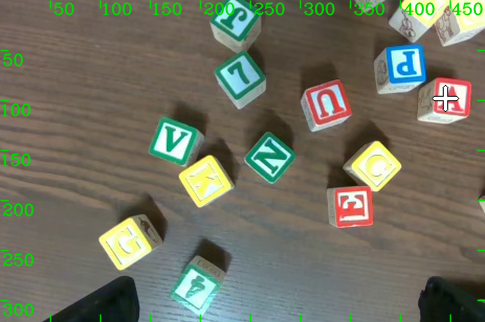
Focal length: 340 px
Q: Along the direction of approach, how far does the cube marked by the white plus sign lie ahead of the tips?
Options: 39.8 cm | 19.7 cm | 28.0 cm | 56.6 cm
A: 19.7 cm
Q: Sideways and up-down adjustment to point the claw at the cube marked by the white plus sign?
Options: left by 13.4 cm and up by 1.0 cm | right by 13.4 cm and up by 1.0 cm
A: right by 13.4 cm and up by 1.0 cm
